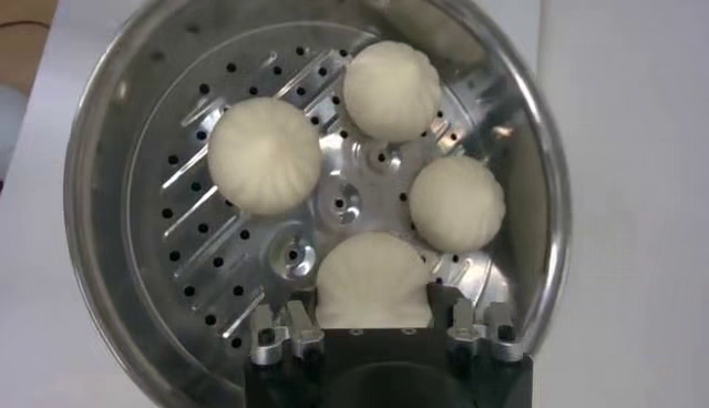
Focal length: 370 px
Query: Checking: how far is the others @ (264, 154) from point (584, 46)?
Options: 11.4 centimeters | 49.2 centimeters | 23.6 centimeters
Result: 49.2 centimeters
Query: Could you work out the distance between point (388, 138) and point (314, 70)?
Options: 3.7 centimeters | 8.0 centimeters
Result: 8.0 centimeters
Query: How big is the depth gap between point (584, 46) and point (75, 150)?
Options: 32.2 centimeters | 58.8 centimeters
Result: 32.2 centimeters
